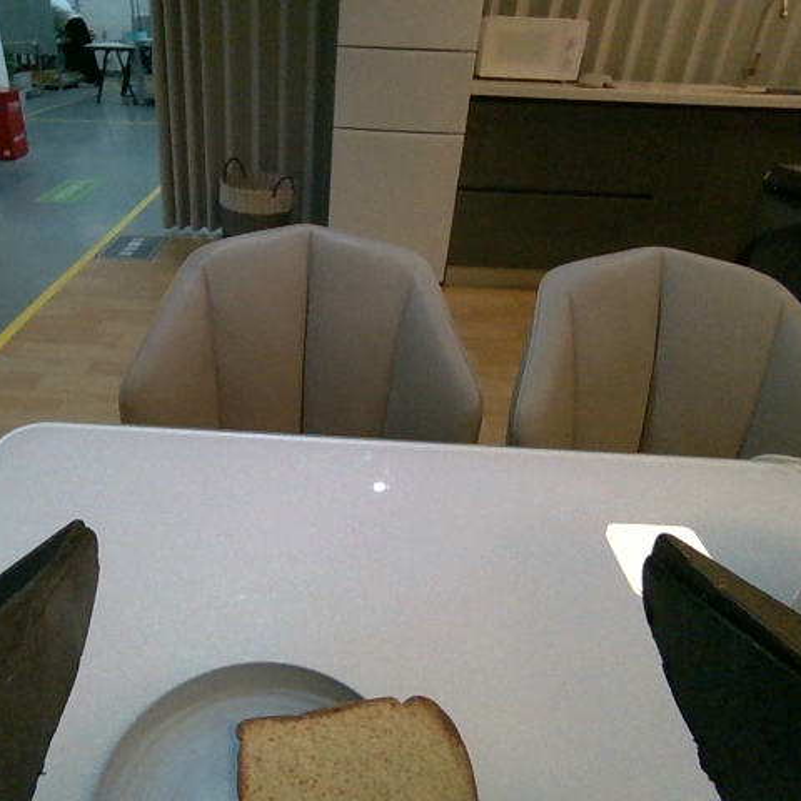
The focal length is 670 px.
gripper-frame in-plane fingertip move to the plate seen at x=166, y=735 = left: 3.9 in, down: 13.0 in
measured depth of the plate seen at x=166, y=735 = 17.0 in
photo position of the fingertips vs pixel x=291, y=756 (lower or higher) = higher
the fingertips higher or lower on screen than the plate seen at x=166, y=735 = higher
